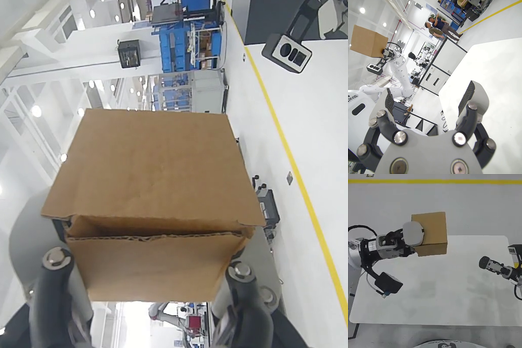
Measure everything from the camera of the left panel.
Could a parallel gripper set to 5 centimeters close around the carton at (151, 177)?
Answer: No
